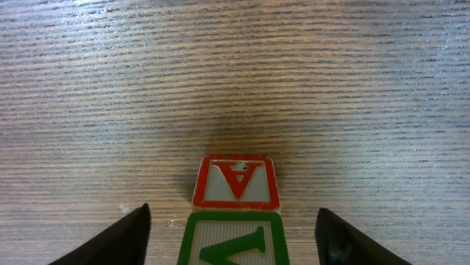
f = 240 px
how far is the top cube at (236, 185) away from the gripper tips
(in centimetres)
Distance is 1.7 centimetres.
